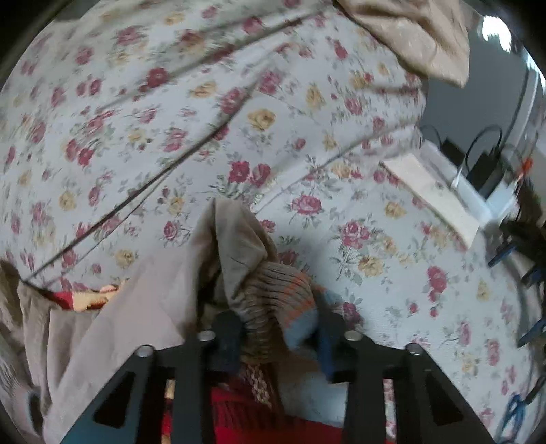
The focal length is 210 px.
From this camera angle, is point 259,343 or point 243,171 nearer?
point 259,343

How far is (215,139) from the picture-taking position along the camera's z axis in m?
0.175

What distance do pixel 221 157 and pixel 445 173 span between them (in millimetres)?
340

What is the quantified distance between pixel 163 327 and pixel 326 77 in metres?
0.293

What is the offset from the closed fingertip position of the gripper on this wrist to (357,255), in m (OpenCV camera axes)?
(0.069, -0.025, 0.038)

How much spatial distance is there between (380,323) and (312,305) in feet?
0.246

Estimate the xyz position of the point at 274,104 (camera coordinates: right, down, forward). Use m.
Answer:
(0.000, -0.139, 0.181)

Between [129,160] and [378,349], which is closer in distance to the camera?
[378,349]

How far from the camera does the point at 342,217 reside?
0.629ft

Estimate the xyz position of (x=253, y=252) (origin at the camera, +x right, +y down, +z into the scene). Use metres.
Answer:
(-0.010, 0.005, 0.102)

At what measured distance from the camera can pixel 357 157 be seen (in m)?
0.237

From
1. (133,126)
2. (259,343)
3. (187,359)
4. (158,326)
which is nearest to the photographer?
(187,359)

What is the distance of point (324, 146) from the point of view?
219 mm

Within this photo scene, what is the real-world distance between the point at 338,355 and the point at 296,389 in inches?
2.84

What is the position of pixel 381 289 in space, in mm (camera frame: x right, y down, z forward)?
(83, 37, 147)

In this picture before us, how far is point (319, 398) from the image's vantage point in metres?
0.109

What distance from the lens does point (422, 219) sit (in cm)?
18.5

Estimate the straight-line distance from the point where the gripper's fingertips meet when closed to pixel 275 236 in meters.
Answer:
0.076

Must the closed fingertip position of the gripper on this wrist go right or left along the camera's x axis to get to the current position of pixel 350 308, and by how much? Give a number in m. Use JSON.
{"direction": "right", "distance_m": 0.055}

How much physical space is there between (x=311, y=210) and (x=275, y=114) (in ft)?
0.345

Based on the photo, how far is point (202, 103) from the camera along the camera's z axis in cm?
16.3

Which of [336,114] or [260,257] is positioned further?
[336,114]

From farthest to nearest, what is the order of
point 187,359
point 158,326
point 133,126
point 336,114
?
point 336,114, point 133,126, point 158,326, point 187,359

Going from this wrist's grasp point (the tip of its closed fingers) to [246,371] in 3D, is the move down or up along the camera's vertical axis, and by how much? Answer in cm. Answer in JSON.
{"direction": "down", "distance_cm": 5.7}

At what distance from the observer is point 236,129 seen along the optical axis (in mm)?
178

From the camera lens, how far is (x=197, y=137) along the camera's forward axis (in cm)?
16.9

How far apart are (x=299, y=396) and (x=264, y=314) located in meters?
0.073
